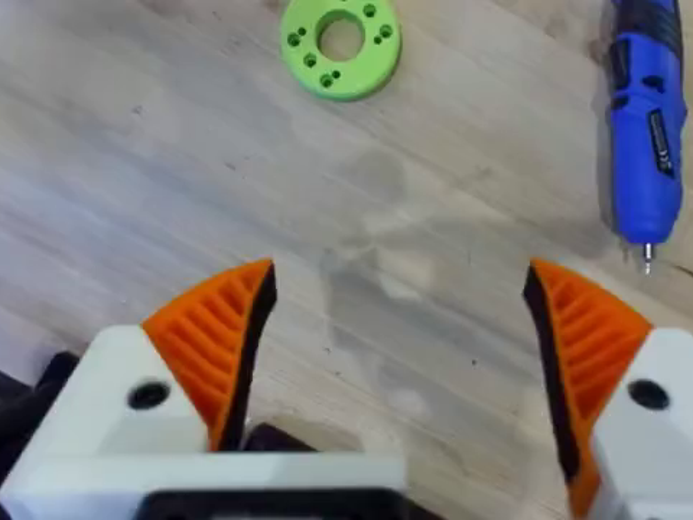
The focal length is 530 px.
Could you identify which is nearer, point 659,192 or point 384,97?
point 659,192

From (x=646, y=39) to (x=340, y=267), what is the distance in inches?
11.31

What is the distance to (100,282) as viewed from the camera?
0.45m

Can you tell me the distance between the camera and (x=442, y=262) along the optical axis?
42.8cm

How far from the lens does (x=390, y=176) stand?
42.5 centimetres

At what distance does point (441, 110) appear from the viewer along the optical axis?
0.42 m

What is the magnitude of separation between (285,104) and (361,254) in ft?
0.44

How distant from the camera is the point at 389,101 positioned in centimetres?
42.0

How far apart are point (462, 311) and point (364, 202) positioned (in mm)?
120

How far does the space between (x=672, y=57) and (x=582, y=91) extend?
65mm

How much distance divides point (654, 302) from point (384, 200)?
0.24 metres

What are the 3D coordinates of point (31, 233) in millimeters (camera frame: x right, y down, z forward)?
(-256, -22, 451)

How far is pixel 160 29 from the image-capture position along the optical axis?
0.43 m

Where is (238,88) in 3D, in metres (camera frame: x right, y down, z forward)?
(-0.085, -0.137, 0.428)

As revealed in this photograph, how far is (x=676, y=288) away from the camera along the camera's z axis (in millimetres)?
415

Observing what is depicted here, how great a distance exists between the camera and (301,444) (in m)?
0.45

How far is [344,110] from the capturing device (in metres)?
0.42

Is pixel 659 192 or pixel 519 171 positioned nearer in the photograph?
pixel 659 192

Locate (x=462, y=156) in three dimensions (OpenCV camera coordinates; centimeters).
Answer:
(9.4, -8.4, 41.9)

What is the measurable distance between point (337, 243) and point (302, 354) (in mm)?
97

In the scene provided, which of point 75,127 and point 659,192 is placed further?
point 75,127
